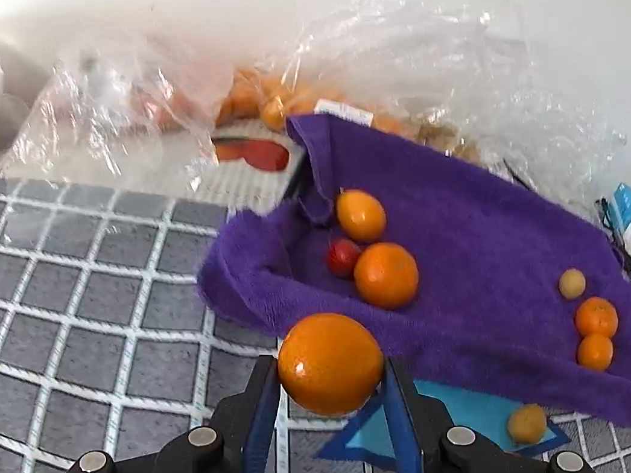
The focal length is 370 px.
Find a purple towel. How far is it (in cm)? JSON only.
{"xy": [488, 322], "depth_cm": 24.5}
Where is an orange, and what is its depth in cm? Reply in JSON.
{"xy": [330, 363], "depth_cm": 10.6}
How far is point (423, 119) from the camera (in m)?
0.373
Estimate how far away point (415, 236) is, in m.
0.283
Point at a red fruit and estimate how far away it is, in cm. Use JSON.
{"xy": [344, 251], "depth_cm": 22.7}
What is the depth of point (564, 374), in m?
0.193
